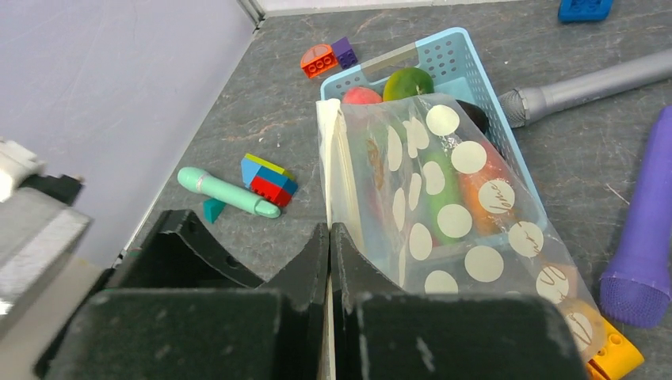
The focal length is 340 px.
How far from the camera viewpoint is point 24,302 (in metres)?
0.107

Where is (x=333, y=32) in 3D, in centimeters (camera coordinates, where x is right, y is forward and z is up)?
(-0.2, 68.0, 31.6)

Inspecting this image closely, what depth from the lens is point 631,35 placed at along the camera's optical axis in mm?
430

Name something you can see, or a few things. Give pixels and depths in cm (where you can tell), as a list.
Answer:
- mint tube (225, 192): 56.7 cm
- grey stick (587, 79): 39.4 cm
- zip-top bag (455, 214)
- light-blue basket (444, 55): 46.8 cm
- purple stick (642, 229): 31.2 cm

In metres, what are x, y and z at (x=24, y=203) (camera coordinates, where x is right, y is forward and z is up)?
(-0.100, 0.109, -0.004)

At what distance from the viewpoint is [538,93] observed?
0.402 m

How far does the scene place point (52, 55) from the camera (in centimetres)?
56.0

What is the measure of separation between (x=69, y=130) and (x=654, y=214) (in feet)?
2.724

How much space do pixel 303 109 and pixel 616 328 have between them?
0.519 metres

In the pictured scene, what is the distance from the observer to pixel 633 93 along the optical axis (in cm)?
40.0

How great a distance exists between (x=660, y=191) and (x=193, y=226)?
0.407 m

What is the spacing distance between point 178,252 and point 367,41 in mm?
557

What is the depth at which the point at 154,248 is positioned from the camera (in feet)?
0.575

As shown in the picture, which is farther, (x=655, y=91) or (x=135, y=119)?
(x=135, y=119)

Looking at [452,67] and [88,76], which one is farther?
[88,76]

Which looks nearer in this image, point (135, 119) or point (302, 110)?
point (302, 110)

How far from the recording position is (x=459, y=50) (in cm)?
46.2

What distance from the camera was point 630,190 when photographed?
36.0cm
